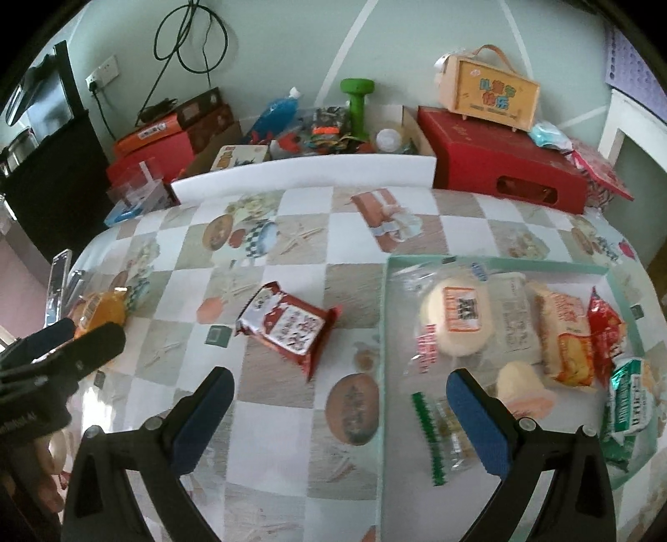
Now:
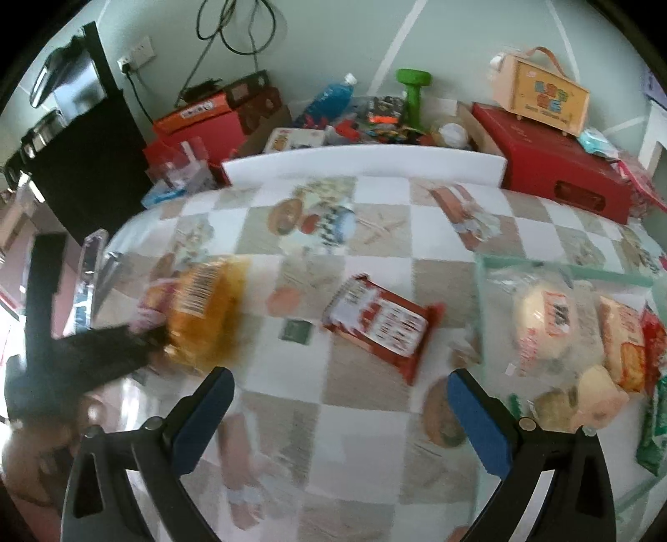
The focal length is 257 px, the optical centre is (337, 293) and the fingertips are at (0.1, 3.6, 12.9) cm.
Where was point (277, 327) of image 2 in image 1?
[203, 333]
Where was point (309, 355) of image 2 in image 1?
[227, 357]
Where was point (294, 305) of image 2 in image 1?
[218, 313]
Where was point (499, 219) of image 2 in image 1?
[422, 219]
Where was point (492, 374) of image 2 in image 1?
[392, 372]
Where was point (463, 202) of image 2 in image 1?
[385, 206]
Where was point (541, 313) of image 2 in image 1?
[441, 309]
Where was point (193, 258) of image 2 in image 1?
[142, 274]
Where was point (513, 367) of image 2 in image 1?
[413, 365]
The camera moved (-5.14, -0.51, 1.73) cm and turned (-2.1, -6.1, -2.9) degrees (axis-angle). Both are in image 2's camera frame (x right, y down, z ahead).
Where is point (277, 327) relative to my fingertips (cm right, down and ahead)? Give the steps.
Same point in image 1: (203, 333)
Lens distortion: too large to triangulate
Depth by eye ≈ 20.7 cm
Right of the camera ≈ -5.0 cm
Down from the camera ≈ 2.8 cm
From the fingertips = (right, down, depth) − fingertips = (-5.0, 2.8, 20.7) − (0.1, 3.6, 12.9) = (-5.1, -0.8, 7.8) cm
Between the fingers? no
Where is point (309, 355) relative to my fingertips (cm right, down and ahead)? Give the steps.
Same point in image 1: (227, 357)
Lens distortion: too large to triangulate
Depth by eye ≈ 19.1 cm
Right of the camera ≈ -2.2 cm
Down from the camera ≈ 4.7 cm
From the fingertips = (right, down, depth) − fingertips = (-2.2, 4.7, 19.1) − (0.1, 3.6, 12.9) = (-2.3, 1.1, 6.2) cm
Between the fingers? no
